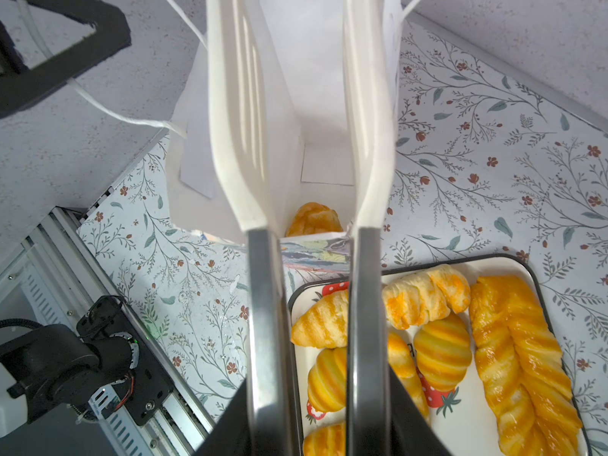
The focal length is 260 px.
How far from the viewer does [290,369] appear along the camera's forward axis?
0.201 ft

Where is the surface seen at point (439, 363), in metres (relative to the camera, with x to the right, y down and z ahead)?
(0.169, 0.157, 0.308)

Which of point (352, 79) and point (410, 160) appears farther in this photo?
point (410, 160)

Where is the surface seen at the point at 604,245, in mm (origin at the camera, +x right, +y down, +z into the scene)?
(427, 24, 331)

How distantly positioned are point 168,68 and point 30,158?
0.27 metres

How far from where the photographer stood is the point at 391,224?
1.309 ft

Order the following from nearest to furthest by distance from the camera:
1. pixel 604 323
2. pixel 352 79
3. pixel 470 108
pixel 352 79, pixel 604 323, pixel 470 108

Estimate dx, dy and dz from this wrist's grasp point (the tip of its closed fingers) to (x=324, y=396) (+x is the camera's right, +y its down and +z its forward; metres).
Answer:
(0.021, 0.154, 0.237)

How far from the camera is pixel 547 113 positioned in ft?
1.25

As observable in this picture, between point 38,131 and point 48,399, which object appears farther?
point 38,131

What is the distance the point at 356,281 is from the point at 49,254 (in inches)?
26.48

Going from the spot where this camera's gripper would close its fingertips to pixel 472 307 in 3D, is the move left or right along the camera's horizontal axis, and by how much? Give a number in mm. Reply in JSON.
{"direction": "right", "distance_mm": 223}

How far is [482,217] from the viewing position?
372 millimetres

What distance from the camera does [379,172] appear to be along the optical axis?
0.208ft

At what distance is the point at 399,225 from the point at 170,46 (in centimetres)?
52.2

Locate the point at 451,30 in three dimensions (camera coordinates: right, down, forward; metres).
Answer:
(0.282, -0.354, 0.459)

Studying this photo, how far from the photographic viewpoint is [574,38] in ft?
1.13

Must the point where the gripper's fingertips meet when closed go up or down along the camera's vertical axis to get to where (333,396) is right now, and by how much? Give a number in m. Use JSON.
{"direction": "down", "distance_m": 0.153}

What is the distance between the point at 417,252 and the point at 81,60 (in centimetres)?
39.8

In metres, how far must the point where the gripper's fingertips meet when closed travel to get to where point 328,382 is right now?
0.27

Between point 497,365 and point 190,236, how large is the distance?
1.613ft

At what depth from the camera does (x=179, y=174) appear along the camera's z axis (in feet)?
0.59

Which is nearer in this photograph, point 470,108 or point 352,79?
point 352,79

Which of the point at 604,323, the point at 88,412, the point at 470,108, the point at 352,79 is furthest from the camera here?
the point at 88,412

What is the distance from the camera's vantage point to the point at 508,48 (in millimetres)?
412

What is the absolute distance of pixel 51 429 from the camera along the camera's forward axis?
447 millimetres

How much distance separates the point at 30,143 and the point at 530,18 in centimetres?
82.4
